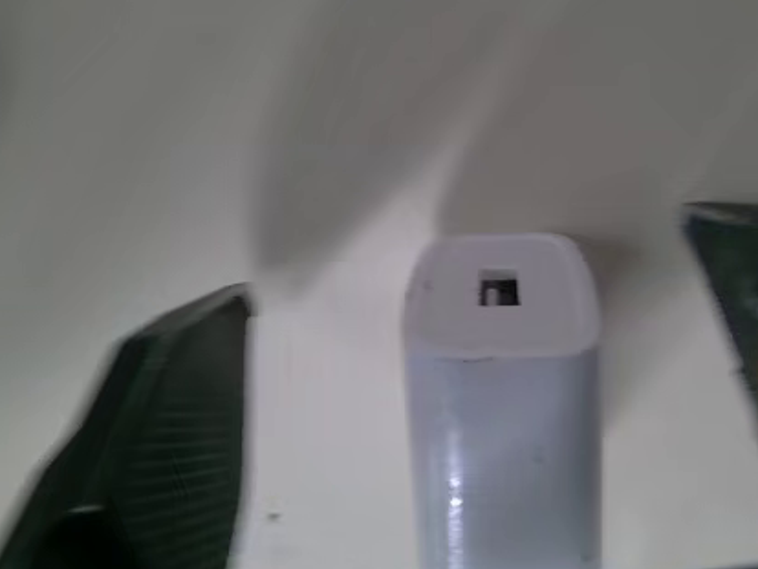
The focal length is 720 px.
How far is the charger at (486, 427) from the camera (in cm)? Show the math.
True span: about 2.3 cm
Edge pixels: (409, 429), (599, 425)
Span in pixels = sqrt((599 - 409)^2 + (429 - 425)^2) = 190 px
Distance = focal length * true span / span in pixels = 720 * 2.3 / 190 = 8.7 cm
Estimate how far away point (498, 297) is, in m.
0.092
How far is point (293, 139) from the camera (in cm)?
11.0
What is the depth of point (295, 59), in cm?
10.5
